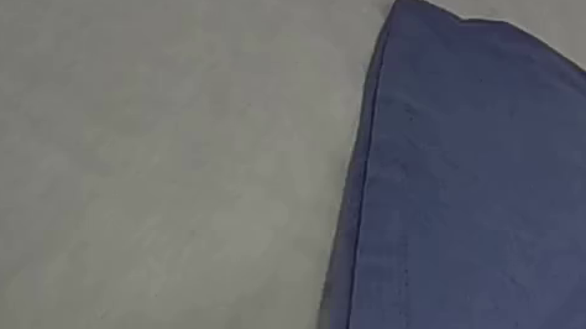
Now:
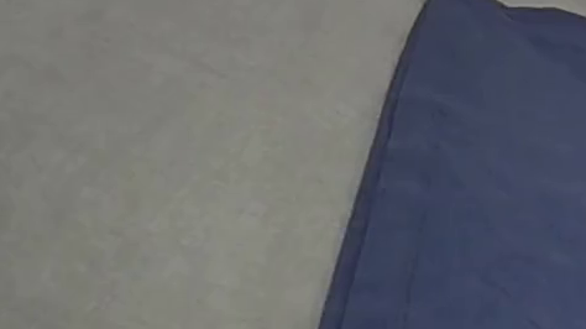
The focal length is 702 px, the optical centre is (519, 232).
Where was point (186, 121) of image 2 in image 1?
[75, 241]
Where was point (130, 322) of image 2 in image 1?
out of view
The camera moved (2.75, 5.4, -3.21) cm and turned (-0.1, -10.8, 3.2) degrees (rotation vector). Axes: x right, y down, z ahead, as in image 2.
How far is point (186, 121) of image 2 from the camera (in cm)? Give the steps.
In image 1: (75, 241)
Lens distortion: too large to triangulate
Estimated depth ≈ 25.8 cm
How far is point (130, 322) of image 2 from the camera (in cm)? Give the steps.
In image 1: out of view, so can't triangulate
Estimated depth ≈ 18.6 cm
